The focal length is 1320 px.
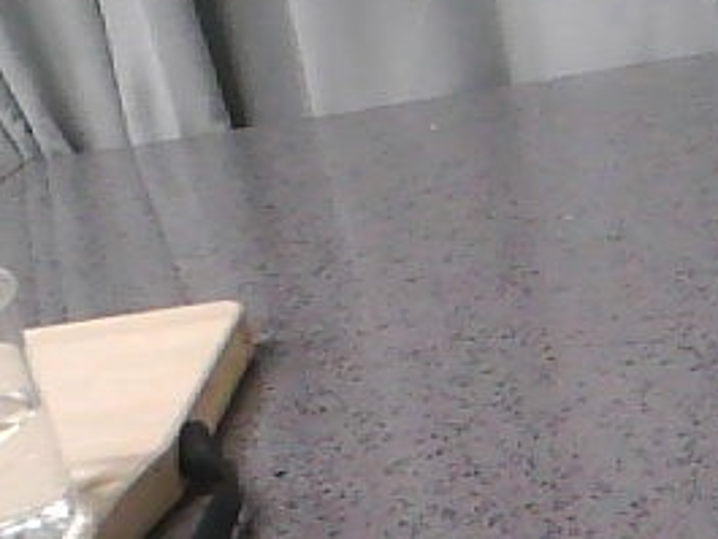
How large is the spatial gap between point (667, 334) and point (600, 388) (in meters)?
0.04

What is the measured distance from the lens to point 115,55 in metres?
0.76

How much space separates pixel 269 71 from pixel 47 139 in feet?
0.43

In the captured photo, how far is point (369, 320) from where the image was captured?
0.44 metres

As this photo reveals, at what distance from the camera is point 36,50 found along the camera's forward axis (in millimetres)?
763

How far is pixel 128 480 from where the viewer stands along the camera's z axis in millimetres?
332

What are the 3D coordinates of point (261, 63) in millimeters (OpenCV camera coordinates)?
(-54, -116, 760)

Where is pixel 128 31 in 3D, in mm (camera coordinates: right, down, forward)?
(-126, -131, 749)

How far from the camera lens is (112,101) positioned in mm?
774

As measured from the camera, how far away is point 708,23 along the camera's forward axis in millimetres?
694

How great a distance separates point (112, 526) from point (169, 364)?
8.3 centimetres

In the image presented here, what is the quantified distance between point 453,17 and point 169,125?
171mm

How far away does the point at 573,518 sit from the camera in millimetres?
302

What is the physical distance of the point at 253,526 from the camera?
0.33 meters

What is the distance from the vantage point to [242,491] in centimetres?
33.3

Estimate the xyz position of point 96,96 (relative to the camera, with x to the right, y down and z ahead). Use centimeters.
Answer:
(-14.8, -9.8, 77.3)
